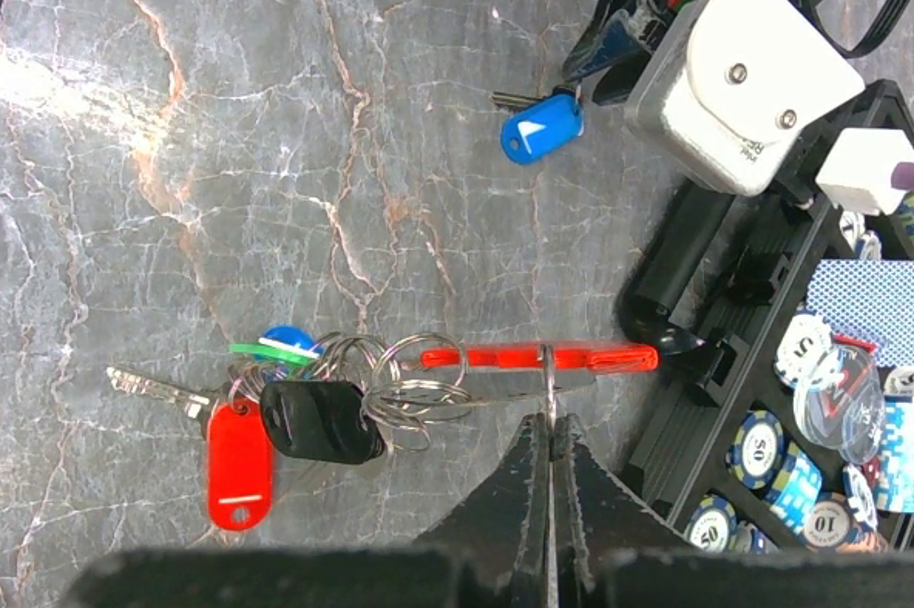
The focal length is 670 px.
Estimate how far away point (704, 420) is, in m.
0.323
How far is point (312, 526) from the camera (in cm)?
26.4
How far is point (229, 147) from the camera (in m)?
0.241
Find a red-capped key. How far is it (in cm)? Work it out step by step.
Pixel: (241, 456)
Endpoints: (240, 398), (240, 530)
Apparent span = 530 - 398 = 132 px
Actual span ~ 4.8 cm
Depth = focal length * actual span / apparent span = 670 * 4.8 / 132 = 24.4 cm
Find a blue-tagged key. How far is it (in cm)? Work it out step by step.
Pixel: (545, 124)
Endpoints: (536, 98), (542, 157)
Apparent span = sqrt((542 - 536)**2 + (157 - 98)**2) = 59 px
Actual span ~ 2.8 cm
Depth = focal length * actual span / apparent span = 670 * 2.8 / 59 = 31.8 cm
